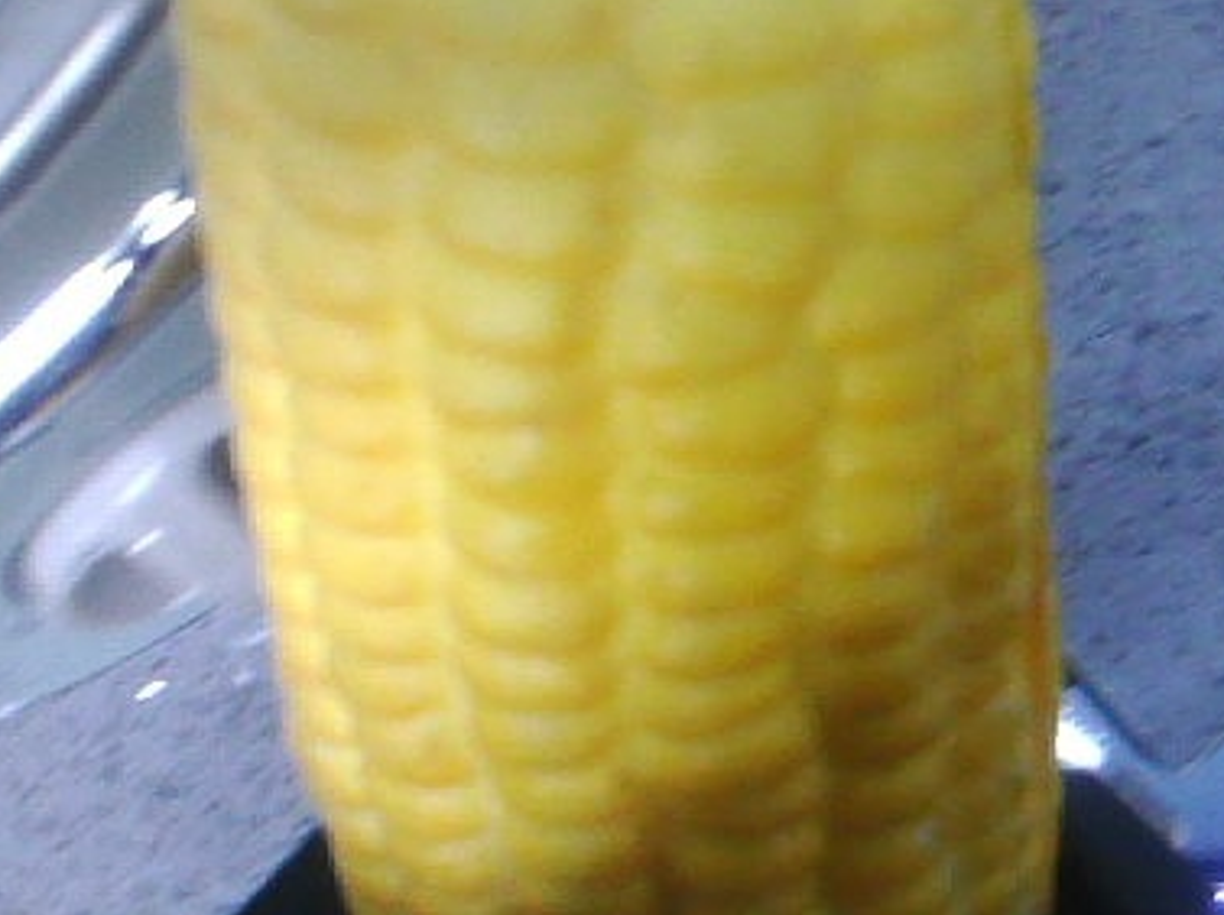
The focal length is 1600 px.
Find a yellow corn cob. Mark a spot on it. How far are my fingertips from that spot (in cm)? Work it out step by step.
Where the fingertips would meet: pixel (715, 891), depth ≈ 12.0 cm
Yellow corn cob: pixel (608, 92), depth ≈ 6.9 cm
Forward = object depth - fingertip depth = 6.9 - 12.0 = -5.1 cm
Right of the fingertips ≈ -0.5 cm
Down from the fingertips ≈ -4.7 cm
Straight-line distance = sqrt(forward^2 + right^2 + down^2) = sqrt((-5.1)^2 + (-0.5)^2 + (-4.7)^2) = 7.0 cm
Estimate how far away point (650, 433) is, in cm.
7.5
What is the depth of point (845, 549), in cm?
7.9
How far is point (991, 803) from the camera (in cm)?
8.9
